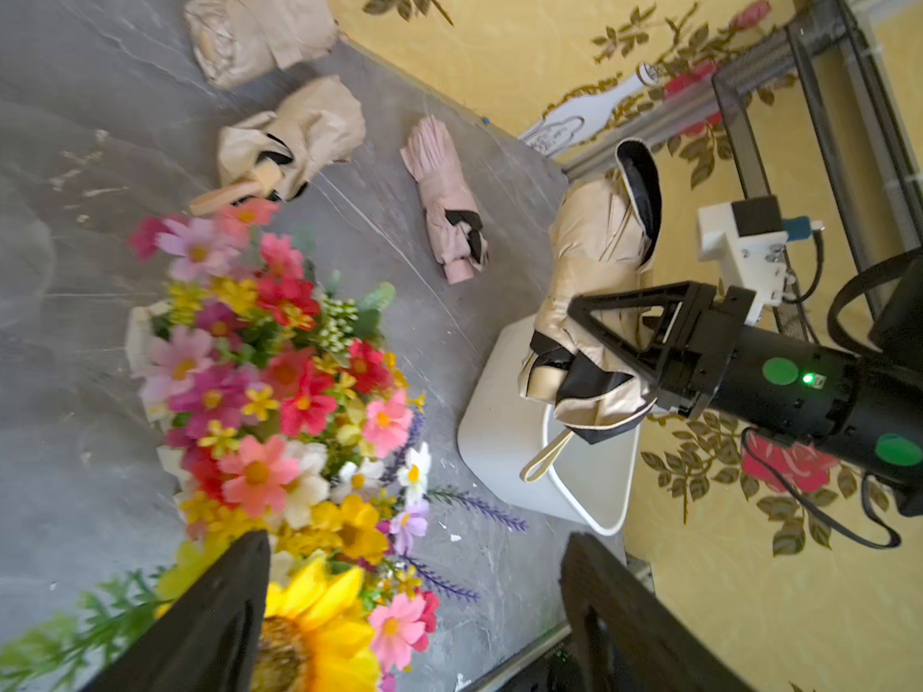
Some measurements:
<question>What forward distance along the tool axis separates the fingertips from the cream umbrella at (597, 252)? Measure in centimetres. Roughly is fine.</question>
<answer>roughly 22 centimetres</answer>
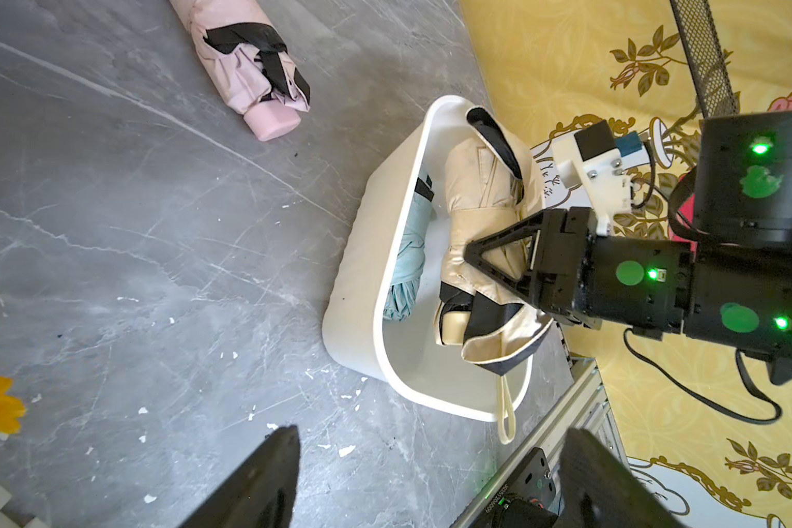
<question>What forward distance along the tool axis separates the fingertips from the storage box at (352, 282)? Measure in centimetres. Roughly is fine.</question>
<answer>roughly 19 centimetres</answer>
